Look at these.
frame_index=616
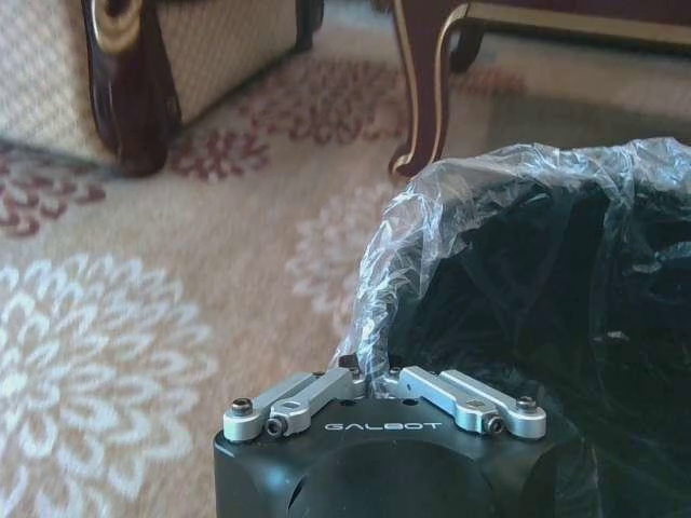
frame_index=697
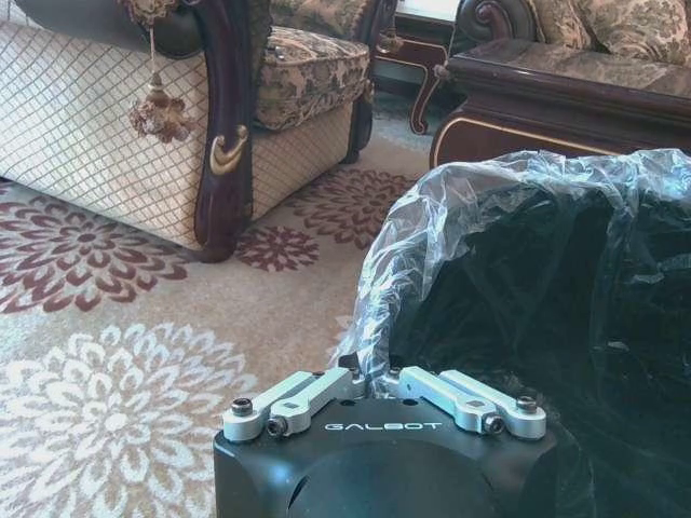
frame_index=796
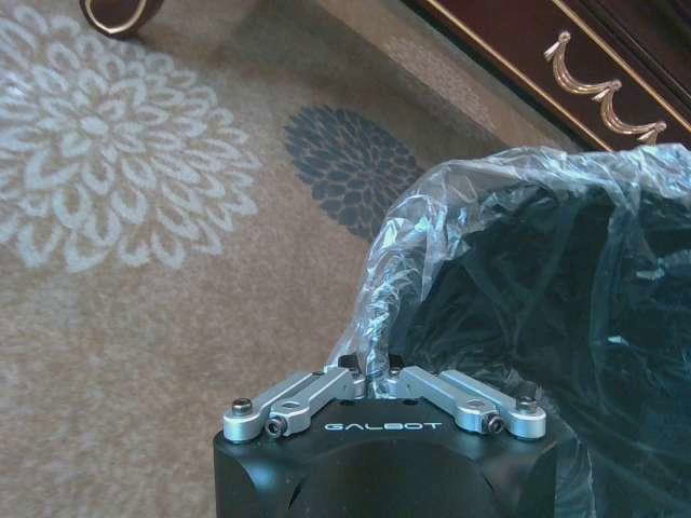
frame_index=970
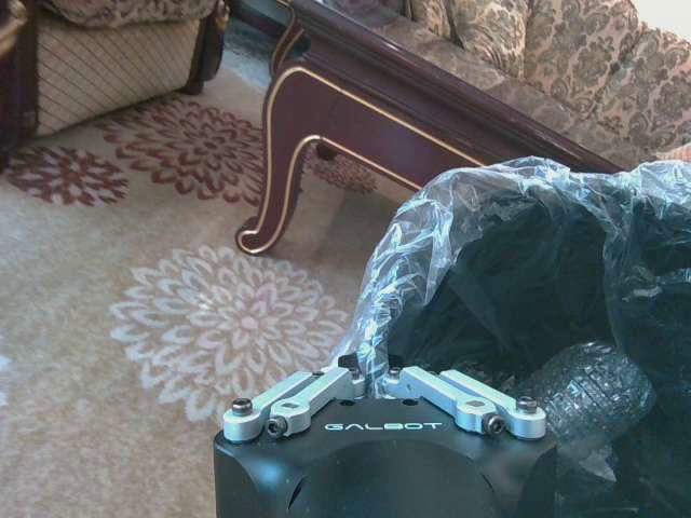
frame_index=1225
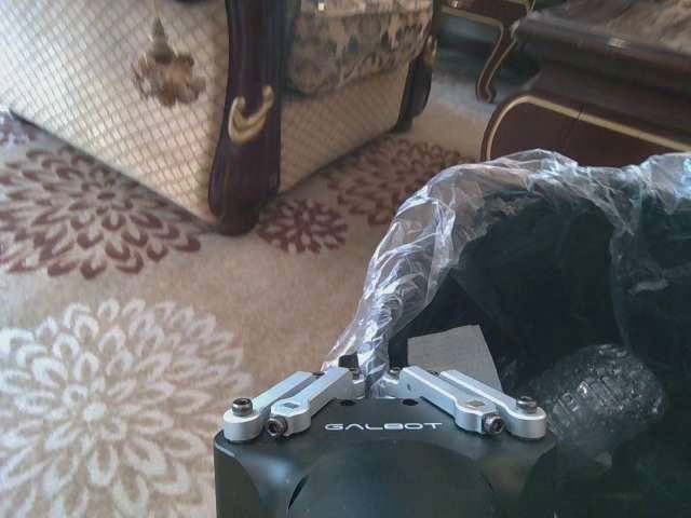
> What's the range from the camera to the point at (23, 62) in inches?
37.8 in
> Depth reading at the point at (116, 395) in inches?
24.5 in
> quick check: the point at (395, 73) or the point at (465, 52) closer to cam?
the point at (395, 73)
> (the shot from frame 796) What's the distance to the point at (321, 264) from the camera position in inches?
25.1 in
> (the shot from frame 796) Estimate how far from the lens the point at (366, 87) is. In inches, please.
40.8 in
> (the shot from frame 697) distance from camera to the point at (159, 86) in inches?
26.0 in
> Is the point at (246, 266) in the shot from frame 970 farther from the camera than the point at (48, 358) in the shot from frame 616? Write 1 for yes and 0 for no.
1
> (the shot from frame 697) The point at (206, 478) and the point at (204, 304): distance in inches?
15.1 in
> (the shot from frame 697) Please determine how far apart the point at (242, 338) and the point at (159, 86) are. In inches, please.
18.1 in
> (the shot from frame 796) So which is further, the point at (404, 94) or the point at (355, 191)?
the point at (404, 94)
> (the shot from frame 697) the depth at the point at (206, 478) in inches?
23.2 in
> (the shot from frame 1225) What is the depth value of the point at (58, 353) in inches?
26.0 in
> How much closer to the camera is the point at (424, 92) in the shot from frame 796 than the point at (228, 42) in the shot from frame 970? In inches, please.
34.1 in
